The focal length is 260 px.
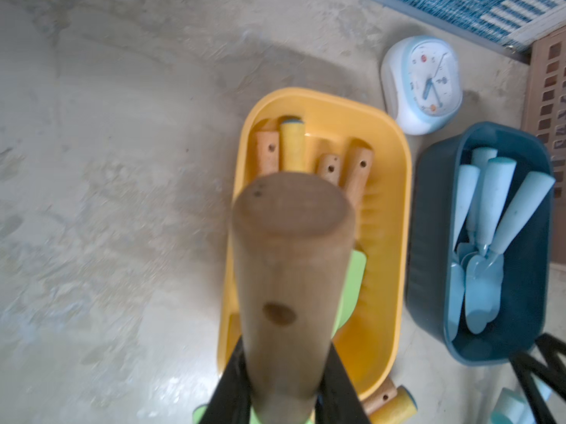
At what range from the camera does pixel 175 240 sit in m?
0.244

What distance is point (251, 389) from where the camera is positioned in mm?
75

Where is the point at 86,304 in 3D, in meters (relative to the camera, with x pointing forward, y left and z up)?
(0.227, 0.165, -0.072)

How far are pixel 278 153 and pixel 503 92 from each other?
35.9 centimetres

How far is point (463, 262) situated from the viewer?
0.321m

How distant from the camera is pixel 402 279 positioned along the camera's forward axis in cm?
23.6

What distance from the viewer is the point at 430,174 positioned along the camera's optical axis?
0.288 meters

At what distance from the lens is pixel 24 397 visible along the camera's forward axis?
21.7 centimetres

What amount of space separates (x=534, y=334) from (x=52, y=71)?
0.556 meters

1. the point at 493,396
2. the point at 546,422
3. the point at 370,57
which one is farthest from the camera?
the point at 493,396

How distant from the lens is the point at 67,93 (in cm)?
21.6

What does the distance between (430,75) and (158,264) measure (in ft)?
1.104

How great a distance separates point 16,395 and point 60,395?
29 mm

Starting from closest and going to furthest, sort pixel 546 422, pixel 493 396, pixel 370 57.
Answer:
pixel 546 422 → pixel 370 57 → pixel 493 396

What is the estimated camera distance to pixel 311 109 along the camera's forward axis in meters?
0.230

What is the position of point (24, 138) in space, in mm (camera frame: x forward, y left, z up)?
(210, 204, 55)

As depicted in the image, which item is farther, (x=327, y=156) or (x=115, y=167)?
(x=327, y=156)

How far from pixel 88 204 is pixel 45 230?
3.5cm

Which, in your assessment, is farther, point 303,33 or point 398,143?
point 303,33

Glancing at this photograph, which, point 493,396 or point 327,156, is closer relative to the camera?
point 327,156

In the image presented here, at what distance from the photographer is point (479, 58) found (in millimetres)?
334

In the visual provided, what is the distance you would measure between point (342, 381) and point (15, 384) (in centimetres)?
28.1

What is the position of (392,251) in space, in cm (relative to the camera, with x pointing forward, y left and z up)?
(24.7, -10.6, -3.6)
